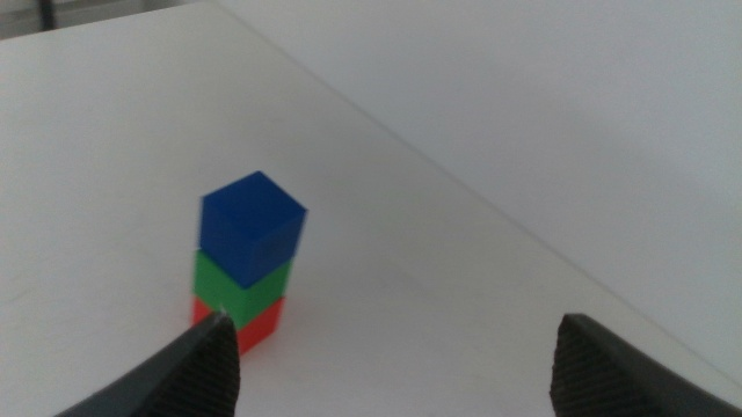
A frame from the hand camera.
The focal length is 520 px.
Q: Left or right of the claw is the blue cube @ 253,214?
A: left
